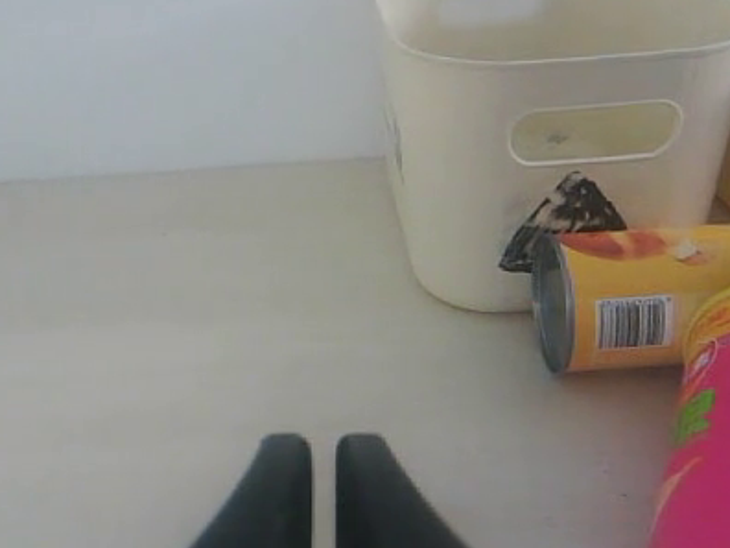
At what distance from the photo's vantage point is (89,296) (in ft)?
1.76

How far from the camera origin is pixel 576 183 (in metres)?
0.45

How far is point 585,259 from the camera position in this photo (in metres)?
0.42

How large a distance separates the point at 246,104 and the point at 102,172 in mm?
122

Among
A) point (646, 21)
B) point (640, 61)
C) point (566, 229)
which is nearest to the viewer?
point (640, 61)

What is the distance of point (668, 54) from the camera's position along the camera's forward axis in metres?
0.41

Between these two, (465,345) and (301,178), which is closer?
(465,345)

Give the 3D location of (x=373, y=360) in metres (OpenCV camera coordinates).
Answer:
(0.004, 0.045, 0.474)

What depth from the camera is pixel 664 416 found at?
42.9cm

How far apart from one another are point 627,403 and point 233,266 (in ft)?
0.82

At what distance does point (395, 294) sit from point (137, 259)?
17.1 cm

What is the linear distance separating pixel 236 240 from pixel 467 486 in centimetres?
26.2

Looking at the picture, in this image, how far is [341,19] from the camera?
2.111 feet

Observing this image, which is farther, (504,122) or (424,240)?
(424,240)

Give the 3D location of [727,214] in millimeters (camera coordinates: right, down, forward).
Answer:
(227, -37, 584)

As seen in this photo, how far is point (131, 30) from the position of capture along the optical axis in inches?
24.69

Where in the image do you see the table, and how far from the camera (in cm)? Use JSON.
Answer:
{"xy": [21, 351], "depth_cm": 49.0}

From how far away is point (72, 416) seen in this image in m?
0.44

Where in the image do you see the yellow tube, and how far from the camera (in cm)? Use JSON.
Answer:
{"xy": [655, 296], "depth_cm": 41.1}
